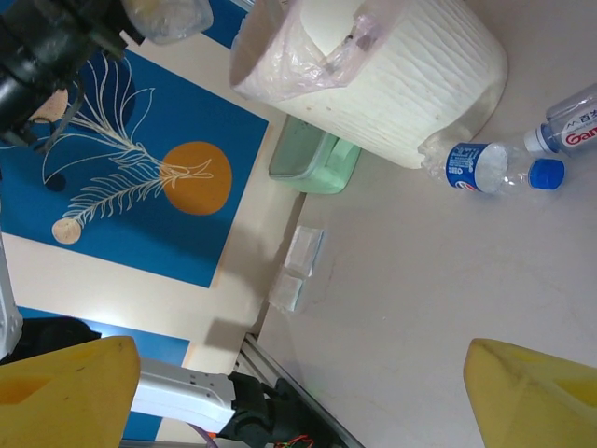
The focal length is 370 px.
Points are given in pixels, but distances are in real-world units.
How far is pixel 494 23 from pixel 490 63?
0.419 feet

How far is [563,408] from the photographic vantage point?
0.06 meters

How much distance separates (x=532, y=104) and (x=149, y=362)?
1.897 ft

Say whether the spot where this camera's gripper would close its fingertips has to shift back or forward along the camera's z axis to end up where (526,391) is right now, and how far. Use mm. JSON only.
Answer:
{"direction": "back", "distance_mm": 23}

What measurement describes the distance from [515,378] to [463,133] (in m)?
0.47

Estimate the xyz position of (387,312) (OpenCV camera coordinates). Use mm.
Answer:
(129, 125, 519)

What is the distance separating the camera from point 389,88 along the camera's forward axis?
426 mm

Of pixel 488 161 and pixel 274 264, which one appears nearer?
pixel 488 161

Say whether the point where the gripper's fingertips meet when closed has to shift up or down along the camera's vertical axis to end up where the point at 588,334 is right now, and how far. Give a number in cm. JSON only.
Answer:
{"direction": "down", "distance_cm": 6.1}

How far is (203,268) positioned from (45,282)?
302mm

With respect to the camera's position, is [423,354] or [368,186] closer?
[423,354]

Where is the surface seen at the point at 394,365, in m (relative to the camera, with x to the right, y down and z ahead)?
(0.127, 0.185, 0.477)

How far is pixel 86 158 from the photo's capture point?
0.71 m

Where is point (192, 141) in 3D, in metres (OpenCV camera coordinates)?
(-0.226, -0.180, 0.796)

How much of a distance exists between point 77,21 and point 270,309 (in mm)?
656

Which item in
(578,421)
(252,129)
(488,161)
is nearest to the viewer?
(578,421)

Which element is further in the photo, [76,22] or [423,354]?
[423,354]

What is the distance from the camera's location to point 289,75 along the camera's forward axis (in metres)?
0.38

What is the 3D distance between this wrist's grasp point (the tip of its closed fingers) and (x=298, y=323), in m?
0.63

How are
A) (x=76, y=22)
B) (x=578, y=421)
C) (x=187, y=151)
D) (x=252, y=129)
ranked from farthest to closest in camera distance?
(x=252, y=129), (x=187, y=151), (x=76, y=22), (x=578, y=421)

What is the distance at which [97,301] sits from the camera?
2.413 feet

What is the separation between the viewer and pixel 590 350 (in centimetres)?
30.7

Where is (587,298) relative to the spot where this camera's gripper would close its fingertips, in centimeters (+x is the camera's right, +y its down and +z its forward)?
(25.6, 3.2, 22.7)

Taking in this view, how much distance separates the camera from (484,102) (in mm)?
470

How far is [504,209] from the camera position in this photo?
16.45 inches

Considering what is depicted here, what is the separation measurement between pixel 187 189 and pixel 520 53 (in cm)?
63.7

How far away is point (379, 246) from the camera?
22.88 inches
